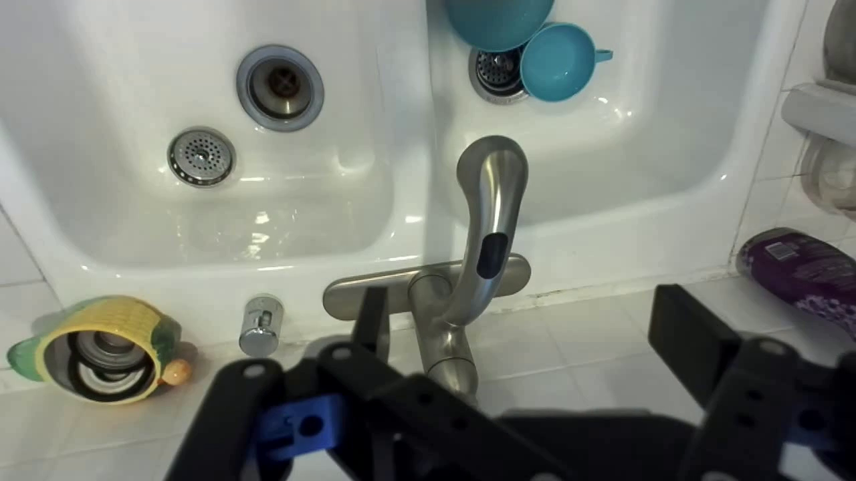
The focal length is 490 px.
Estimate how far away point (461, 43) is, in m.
0.66
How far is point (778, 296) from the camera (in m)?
0.59
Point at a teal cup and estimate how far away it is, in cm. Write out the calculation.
Pixel: (560, 59)
Edges: (532, 36), (584, 86)
Size in the image = √((584 − 532)² + (86 − 36)²) = 72 px
True size ≈ 9.7 cm
Depth = focal length × true size / size in the image = 490 × 9.7 / 72 = 66.0 cm
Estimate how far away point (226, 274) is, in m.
0.56
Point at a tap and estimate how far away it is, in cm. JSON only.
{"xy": [447, 308], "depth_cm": 44.9}
